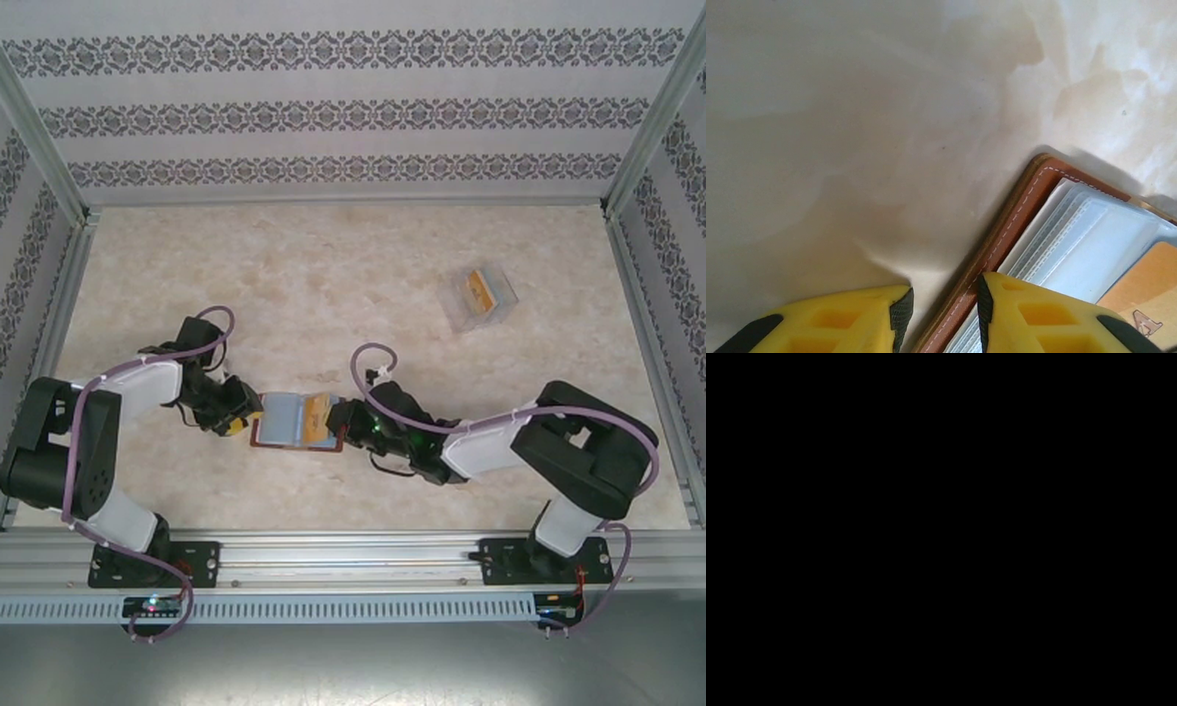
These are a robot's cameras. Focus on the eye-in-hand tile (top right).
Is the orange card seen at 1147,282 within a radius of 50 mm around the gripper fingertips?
No.
